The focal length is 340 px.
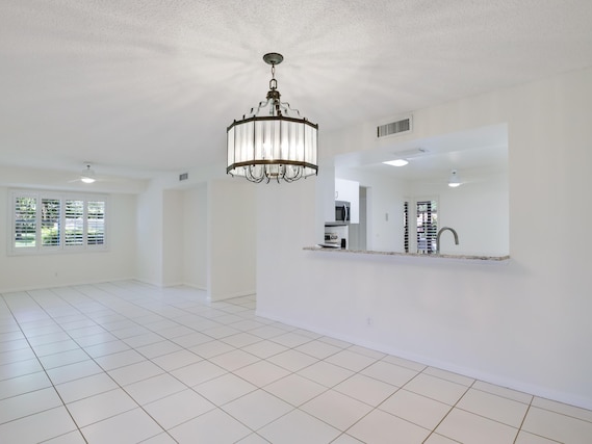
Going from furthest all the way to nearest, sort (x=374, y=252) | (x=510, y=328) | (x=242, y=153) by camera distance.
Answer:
1. (x=374, y=252)
2. (x=510, y=328)
3. (x=242, y=153)

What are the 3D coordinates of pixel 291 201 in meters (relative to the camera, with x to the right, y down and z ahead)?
(-0.06, -0.28, 4.65)

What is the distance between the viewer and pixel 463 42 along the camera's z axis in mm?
2181

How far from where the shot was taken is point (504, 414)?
2.50m

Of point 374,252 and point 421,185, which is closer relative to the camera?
point 374,252

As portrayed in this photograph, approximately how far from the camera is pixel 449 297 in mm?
3249

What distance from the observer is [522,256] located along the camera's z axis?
9.38 ft

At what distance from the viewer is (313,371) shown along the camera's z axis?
3.18 meters

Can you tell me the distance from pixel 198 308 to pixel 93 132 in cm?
307

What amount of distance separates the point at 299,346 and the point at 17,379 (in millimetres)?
2668

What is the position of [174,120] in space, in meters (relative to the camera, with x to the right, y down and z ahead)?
(-1.32, -1.10, 3.64)

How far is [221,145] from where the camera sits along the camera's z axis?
474 centimetres

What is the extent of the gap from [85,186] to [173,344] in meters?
5.19

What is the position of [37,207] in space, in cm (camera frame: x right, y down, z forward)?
(-563, -32, 721)

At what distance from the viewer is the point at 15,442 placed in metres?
2.05

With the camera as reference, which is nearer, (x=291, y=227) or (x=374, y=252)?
(x=374, y=252)

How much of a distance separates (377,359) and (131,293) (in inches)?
208

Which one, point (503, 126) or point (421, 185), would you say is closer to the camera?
point (503, 126)

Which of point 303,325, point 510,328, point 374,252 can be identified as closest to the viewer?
point 510,328

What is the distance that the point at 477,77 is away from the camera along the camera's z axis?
8.89 feet

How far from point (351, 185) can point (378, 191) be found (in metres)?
1.65

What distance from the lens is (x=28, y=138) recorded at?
4.27 meters

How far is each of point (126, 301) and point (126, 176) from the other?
294 cm
